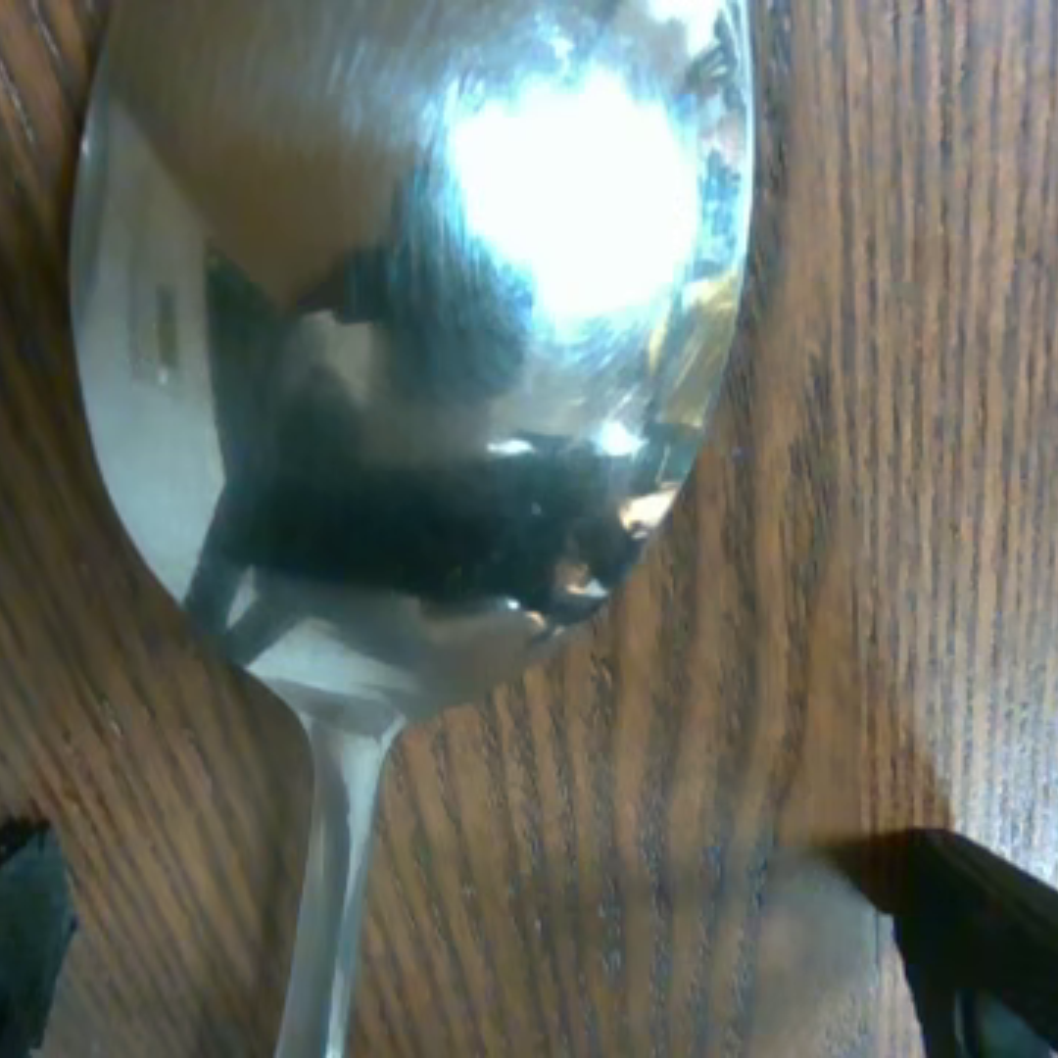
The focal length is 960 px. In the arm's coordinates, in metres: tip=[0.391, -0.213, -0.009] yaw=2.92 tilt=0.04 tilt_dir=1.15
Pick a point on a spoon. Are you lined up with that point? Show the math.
Spoon: at (409, 195)
Spot straight below the gripper: (474, 868)
Gap right in the image ≈ -0.003 m
Gap up in the image ≈ 0.065 m
Image right, in the arm's axes = (cos(yaw), sin(yaw)) = (cos(2.92), sin(2.92)) = (-0.976, 0.220)
Image up, in the arm's axes = (-sin(yaw), cos(yaw)) = (-0.220, -0.976)
Move = gap right × image right + gap up × image up = -0.003 × (-0.976, 0.220) + 0.065 × (-0.220, -0.976) = (-0.011, -0.064) m
Target = tip + move = (0.391, -0.213) + (-0.011, -0.064) = (0.380, -0.277) m
Distance to move = √((-0.011)² + (-0.064)²) = 0.065 m
Lined up (within 0.02 m)? 0.065 ≥ 0.02, so no
